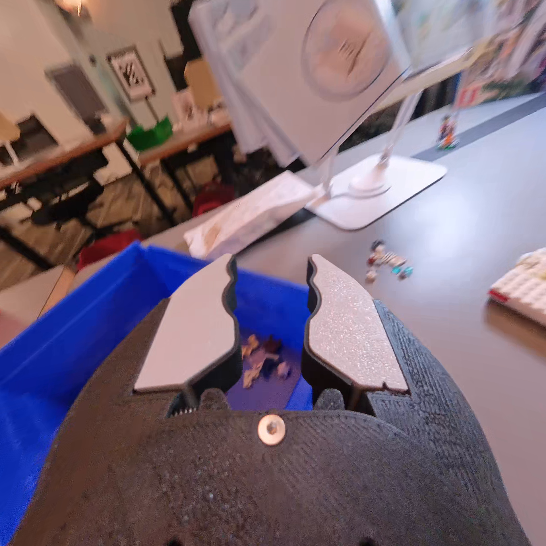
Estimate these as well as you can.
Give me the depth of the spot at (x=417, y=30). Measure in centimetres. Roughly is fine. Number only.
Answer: 26
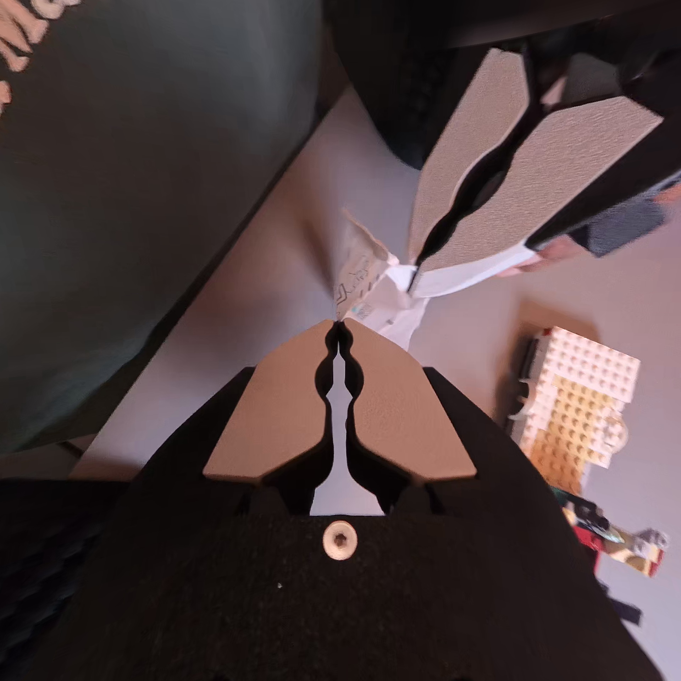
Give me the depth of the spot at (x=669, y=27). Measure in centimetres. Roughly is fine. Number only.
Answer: 7
